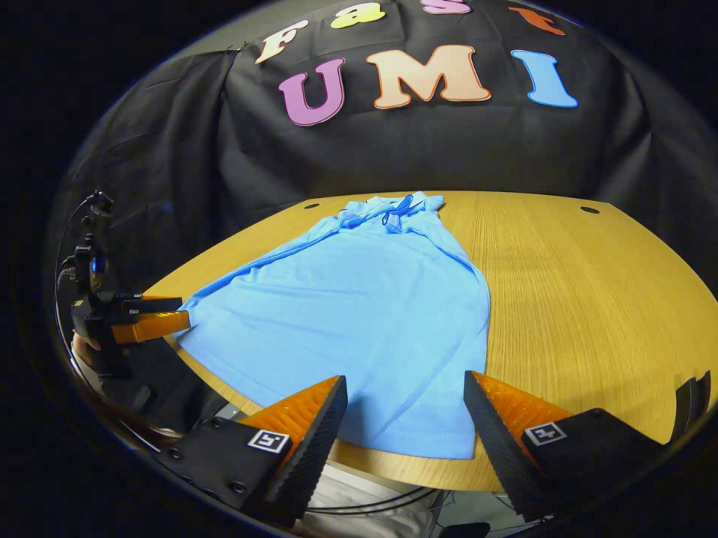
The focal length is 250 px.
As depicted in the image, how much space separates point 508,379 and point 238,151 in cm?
121.9

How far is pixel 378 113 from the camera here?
2.003ft

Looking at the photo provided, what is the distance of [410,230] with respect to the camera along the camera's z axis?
0.403 meters

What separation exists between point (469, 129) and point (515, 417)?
763 mm

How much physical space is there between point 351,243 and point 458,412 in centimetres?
32.8

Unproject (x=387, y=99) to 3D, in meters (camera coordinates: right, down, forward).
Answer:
(0.056, -0.608, 0.569)

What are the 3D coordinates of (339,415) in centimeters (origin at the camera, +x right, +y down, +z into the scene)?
(-1.6, 9.5, 11.4)

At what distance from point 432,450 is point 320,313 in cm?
18.4

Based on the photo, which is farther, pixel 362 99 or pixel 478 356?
pixel 362 99

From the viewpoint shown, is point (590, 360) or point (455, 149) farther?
point (455, 149)

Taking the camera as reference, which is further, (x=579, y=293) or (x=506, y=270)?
(x=506, y=270)

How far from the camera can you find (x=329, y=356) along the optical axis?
0.633 ft

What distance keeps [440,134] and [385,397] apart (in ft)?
2.456

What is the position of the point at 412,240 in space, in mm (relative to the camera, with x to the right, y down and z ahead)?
(84, -51, 371)

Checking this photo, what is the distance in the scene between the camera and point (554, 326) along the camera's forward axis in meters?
0.154

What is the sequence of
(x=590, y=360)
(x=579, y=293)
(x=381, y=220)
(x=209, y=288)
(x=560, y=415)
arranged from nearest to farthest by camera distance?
(x=560, y=415)
(x=590, y=360)
(x=579, y=293)
(x=209, y=288)
(x=381, y=220)

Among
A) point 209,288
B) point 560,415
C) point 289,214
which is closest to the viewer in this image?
point 560,415

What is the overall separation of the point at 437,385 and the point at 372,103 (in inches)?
32.81

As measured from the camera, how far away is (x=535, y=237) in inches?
12.07

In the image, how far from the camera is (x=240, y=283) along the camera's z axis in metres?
0.344

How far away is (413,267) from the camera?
29.4cm

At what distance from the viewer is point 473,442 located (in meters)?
0.094

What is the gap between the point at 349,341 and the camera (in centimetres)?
20.4
